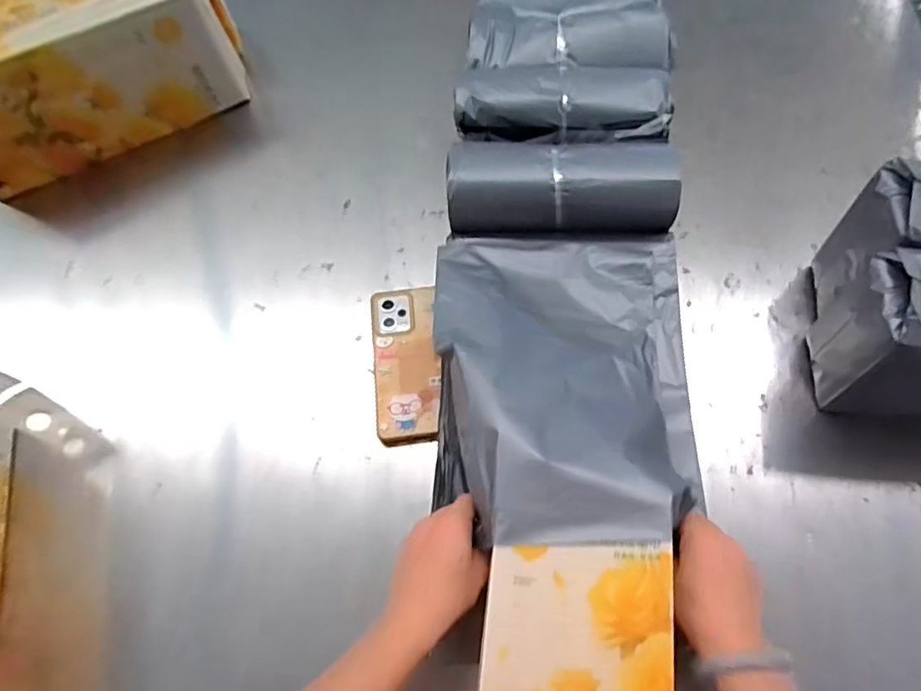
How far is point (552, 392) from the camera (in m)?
0.443
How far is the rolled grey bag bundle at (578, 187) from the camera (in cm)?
60.3
